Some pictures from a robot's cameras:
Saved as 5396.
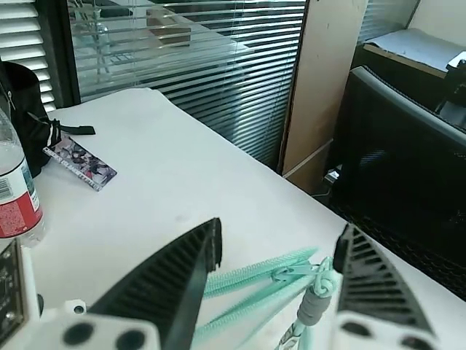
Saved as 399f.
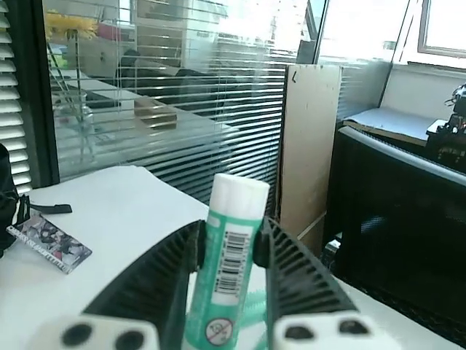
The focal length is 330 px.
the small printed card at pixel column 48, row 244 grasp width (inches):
1.8
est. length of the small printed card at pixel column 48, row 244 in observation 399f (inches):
3.8
